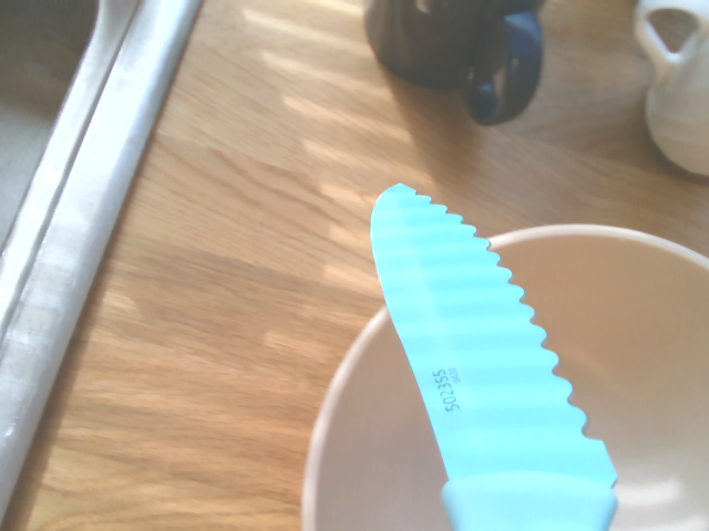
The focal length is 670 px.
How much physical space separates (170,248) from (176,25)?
0.366ft

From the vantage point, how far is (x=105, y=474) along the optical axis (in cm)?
29.2

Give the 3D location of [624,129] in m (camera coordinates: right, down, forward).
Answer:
(0.136, -0.066, 0.343)

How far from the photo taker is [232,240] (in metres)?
0.315

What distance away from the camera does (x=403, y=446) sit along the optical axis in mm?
285

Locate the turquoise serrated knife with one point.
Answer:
(476, 332)

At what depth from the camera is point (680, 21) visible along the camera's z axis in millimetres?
355

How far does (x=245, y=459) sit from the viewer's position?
11.75 inches

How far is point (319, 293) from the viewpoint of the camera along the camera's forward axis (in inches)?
12.37

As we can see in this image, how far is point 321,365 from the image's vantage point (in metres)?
0.309

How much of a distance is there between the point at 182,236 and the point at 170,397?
74mm

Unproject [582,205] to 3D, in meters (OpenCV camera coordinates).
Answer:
(0.112, -0.027, 0.334)

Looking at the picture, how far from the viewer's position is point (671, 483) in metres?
0.292

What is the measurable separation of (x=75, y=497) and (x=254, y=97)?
198 mm

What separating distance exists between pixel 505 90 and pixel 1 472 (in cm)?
26.6
